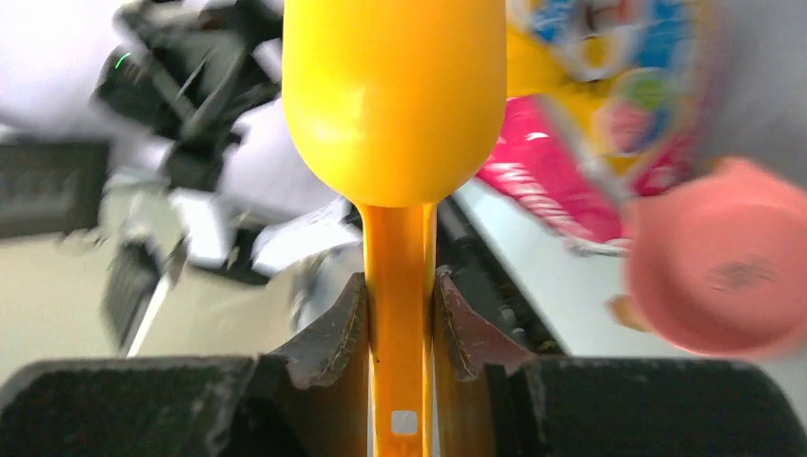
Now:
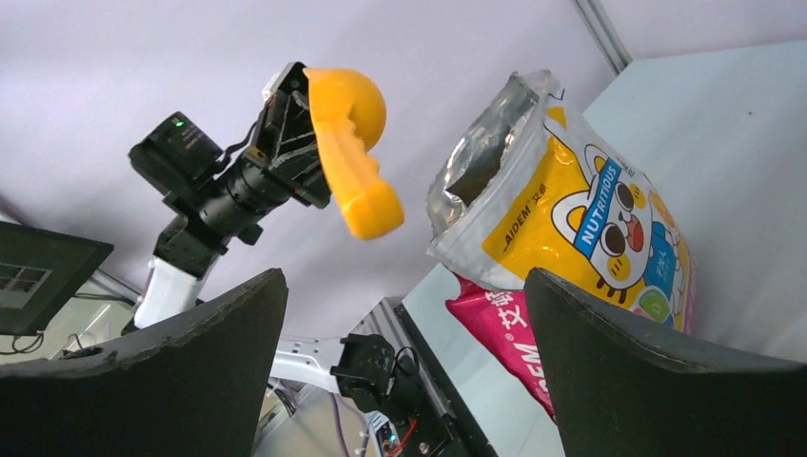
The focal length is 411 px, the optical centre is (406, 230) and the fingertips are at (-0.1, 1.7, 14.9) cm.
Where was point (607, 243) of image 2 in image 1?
[587, 21]
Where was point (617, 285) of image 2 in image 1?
[588, 77]
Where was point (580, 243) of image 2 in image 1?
[539, 29]
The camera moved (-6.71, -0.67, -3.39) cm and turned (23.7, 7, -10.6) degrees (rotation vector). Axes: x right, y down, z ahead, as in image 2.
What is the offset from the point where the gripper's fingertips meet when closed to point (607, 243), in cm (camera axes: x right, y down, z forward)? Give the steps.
Match in image 1: (587, 21)
Lens distortion: small
With the camera's turn undone = (587, 21) rotated by (-23.7, -7, 10.6) degrees = (532, 237)
Parallax in x = 532 - 607 = -75 px
Pixels from centre = 532 - 406 = 126 px
Depth = (focal length · move right - pixels from centre · move ahead) / parallax = (411 · (-6.71) - 126 · (-3.39)) / (-75) = (-2757.81 - (-427.14)) / (-75) = -2330.67 / (-75) = 31.1 cm
Right of the camera = (x - centre x) · depth / focal length = (607 - 406) · 31.1 / 411 = 15.2 cm
Down from the camera = (y - centre y) · depth / focal length = (243 - 230) · 31.1 / 411 = 1.0 cm
From the fingertips = (right, down, depth) - fingertips = (15.2, 1.0, 31.1) - (-0.1, 1.7, 14.9) = (15.3, -0.7, 16.2) cm
Between the fingers? no
